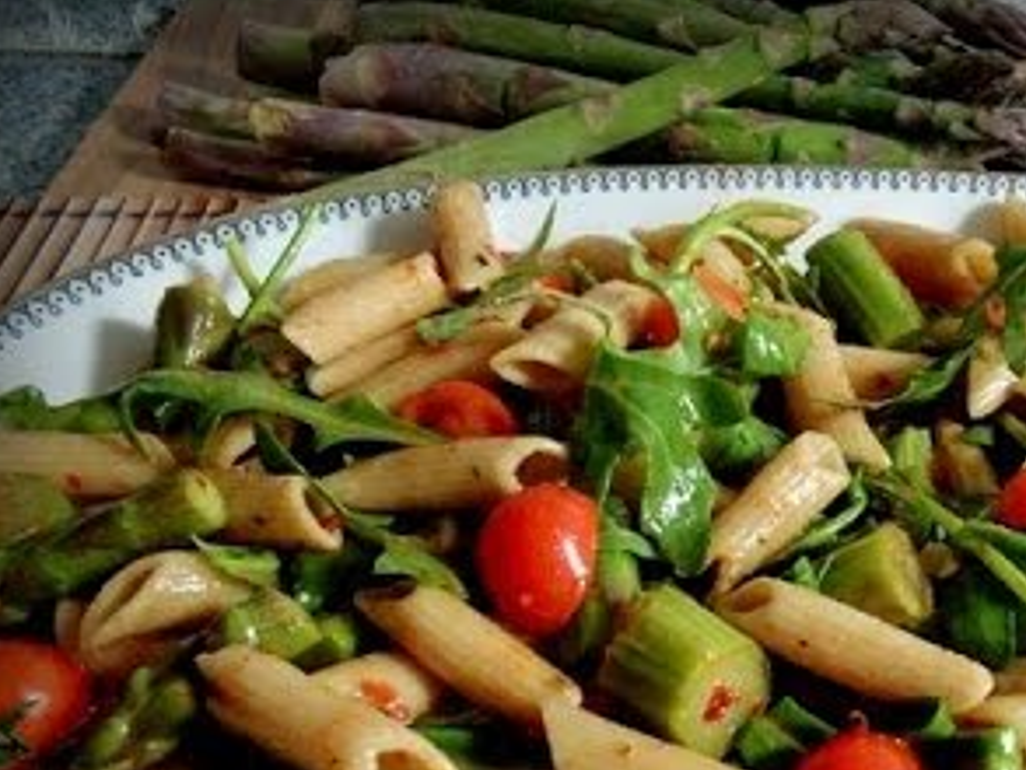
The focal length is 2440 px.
How much extra depth does the asparagus spear located at <656, 99> have over the arugula leaf located at <274, 404>?
(a) 13.4 cm (b) 60.9 cm (c) 129.8 cm (d) 28.6 cm
=> a
Estimate the camera's range to the surface at <723, 516>.
(a) 84.4 cm (b) 43.8 cm
=> b
Of the surface at <877, 316> and the surface at <166, 5>, is the latter farther from the camera?
(a) No (b) Yes
=> b
I'm wondering how far the arugula leaf located at <274, 404> is from the surface at <166, 5>.
(a) 9.3 cm (b) 5.2 cm (c) 16.9 cm (d) 30.5 cm
=> d
